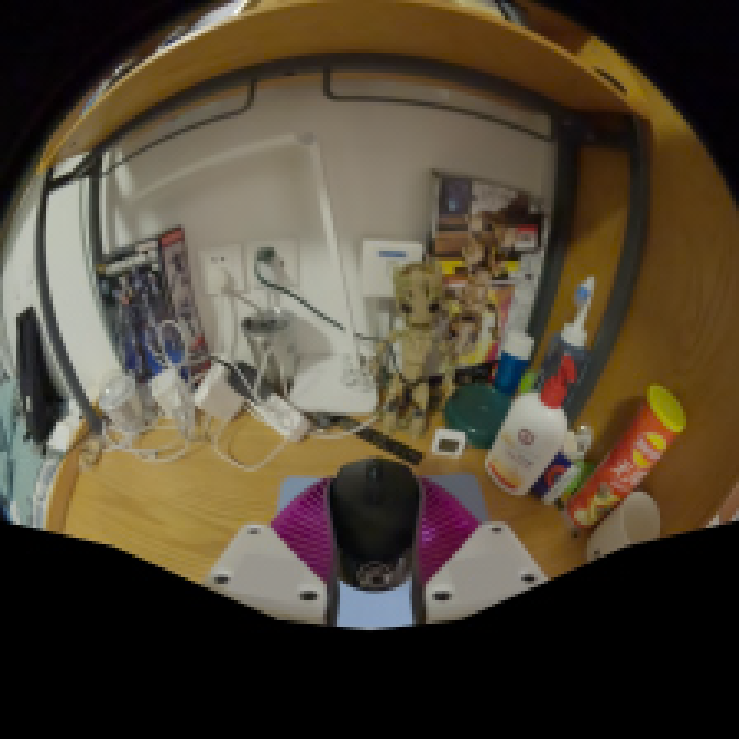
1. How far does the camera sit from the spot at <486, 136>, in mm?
318 millimetres, roughly.
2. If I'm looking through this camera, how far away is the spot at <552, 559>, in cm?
24.5 centimetres from the camera.
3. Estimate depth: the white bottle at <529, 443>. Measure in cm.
It's 28.6 centimetres away.
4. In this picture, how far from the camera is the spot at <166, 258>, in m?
0.351 metres.
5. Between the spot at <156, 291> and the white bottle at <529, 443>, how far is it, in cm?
Roughly 58.0 centimetres.
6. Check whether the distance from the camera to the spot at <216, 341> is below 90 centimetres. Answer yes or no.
Yes
